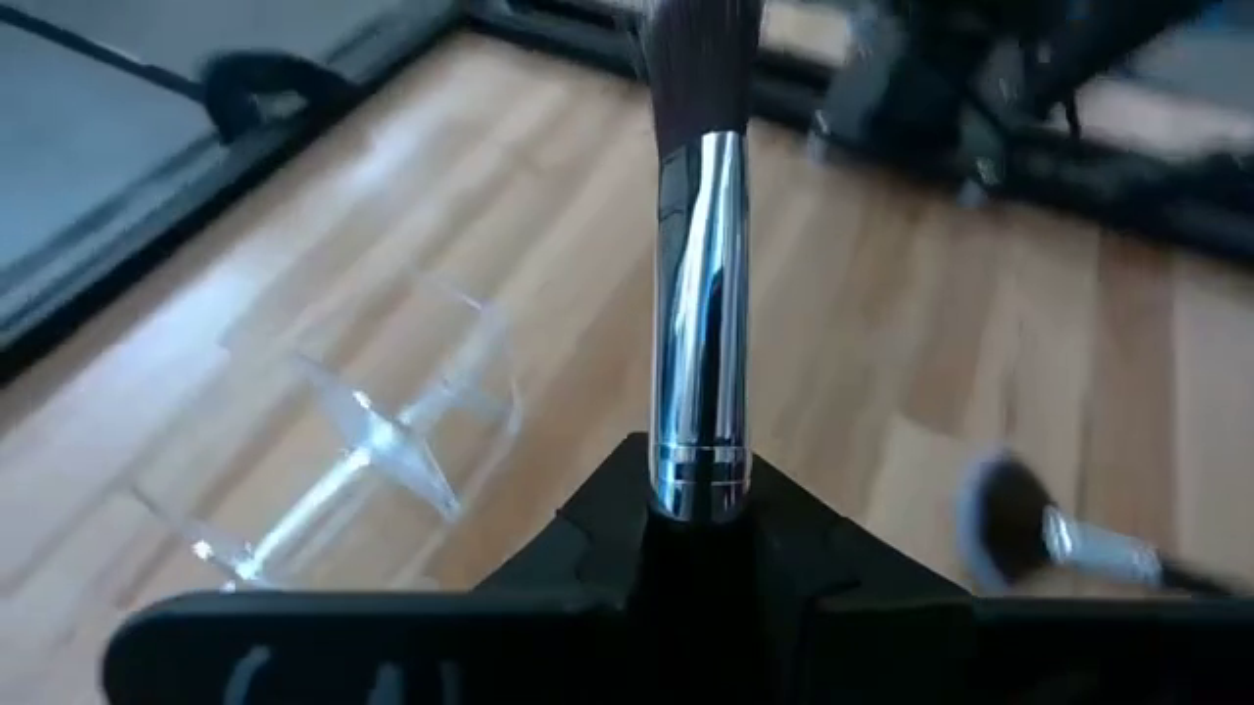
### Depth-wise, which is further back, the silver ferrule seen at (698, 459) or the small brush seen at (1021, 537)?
the small brush

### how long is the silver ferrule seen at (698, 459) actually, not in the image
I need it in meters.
~0.05 meters

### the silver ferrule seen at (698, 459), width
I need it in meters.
~0.01 meters

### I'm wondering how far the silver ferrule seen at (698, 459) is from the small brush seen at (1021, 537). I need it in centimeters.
~26 centimeters

